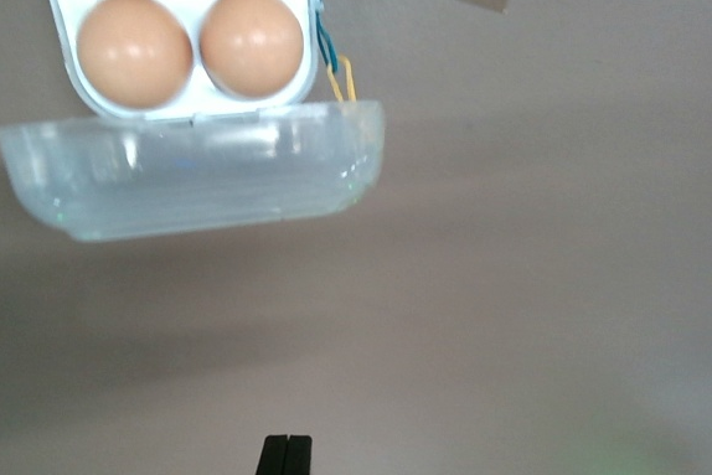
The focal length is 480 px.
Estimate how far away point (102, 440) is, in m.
0.300
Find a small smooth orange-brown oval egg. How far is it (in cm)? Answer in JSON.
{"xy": [134, 46], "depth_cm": 17.3}
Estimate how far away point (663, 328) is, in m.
0.370
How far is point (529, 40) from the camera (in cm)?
25.9
